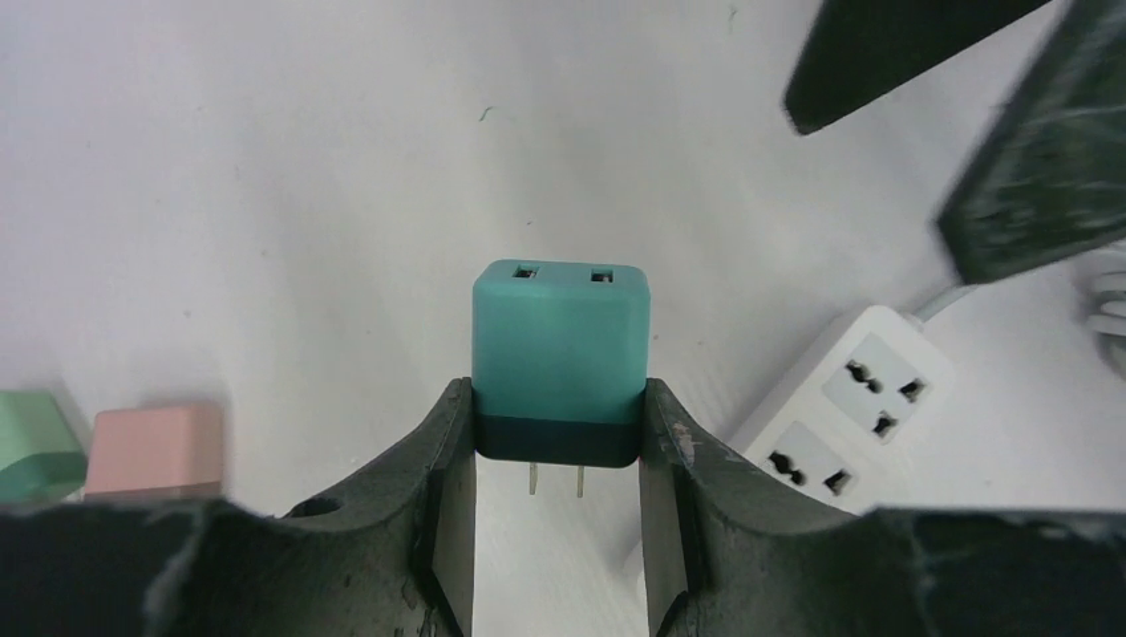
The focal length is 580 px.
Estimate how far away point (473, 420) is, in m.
0.131
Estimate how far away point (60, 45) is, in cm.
28.1
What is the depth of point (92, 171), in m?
0.270
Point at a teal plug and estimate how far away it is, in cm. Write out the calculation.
Pixel: (561, 312)
Endpoints: (554, 463), (563, 262)
Size in pixels = √((563 − 554)² + (463 − 262)²) = 201 px
Physical size ≈ 4.7 cm
Depth = focal length × physical size / size in pixels = 580 × 4.7 / 201 = 13.6 cm
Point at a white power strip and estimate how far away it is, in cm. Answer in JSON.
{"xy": [866, 385], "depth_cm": 23.1}
